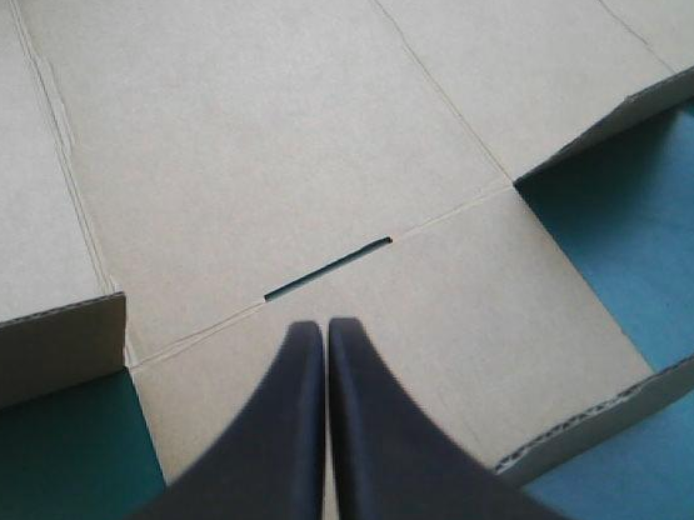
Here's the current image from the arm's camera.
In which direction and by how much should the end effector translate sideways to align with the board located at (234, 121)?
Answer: left 37 millimetres
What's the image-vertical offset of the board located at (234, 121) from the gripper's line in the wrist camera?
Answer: up 8 millimetres
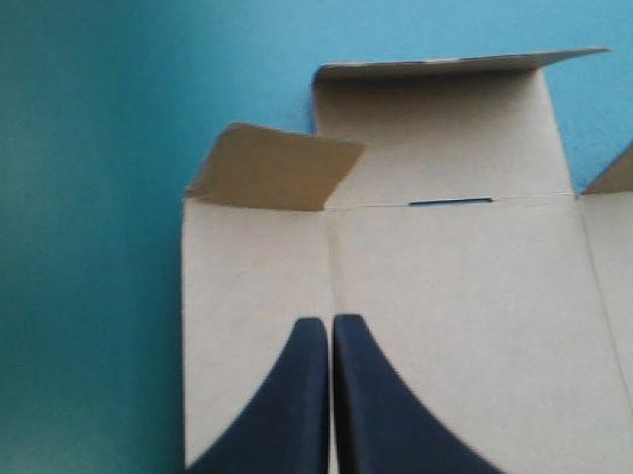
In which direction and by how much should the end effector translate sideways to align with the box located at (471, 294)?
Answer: right 94 millimetres
